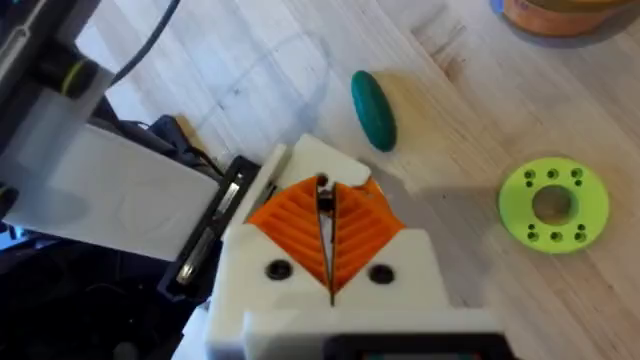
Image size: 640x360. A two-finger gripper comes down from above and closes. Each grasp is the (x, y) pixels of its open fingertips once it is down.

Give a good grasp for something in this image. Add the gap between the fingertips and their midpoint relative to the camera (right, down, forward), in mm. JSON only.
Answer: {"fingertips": [[539, 260], [546, 208]], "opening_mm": 51, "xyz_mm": [210, 57, 351]}

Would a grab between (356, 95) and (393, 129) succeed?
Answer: No

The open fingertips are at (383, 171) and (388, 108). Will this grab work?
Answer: No

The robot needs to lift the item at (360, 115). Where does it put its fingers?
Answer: [[351, 122], [399, 101]]

